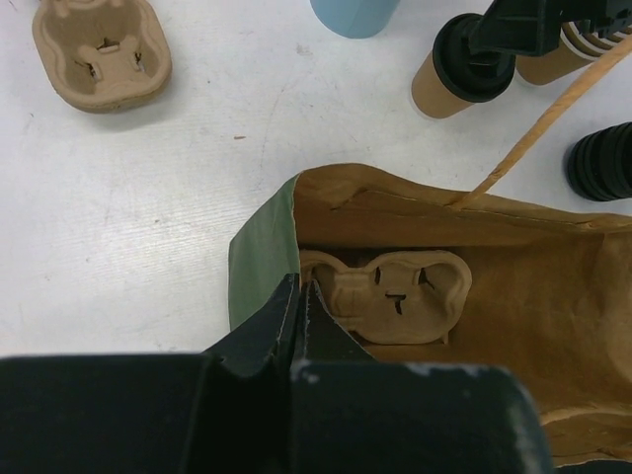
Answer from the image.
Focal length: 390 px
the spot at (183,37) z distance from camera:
16.4 inches
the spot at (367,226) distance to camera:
9.7 inches
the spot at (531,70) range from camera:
18.7 inches
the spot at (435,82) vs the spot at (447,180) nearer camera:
The spot at (435,82)
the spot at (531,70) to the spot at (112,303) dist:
21.7 inches
